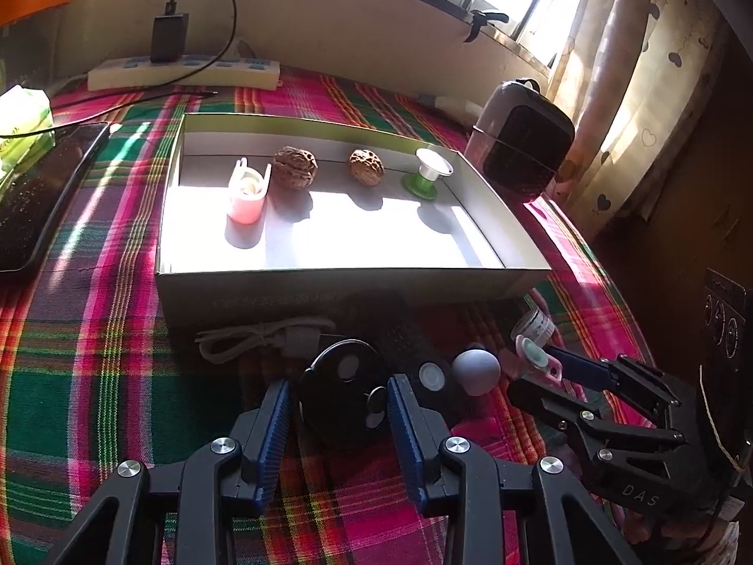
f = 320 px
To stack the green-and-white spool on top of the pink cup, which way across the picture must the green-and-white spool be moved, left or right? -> left
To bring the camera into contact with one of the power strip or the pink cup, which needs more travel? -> the power strip
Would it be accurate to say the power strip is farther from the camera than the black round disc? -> yes
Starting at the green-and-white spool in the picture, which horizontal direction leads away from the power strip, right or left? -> right
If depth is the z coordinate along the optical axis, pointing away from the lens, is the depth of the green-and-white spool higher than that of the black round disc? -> yes
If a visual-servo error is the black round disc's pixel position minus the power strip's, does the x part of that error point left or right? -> right
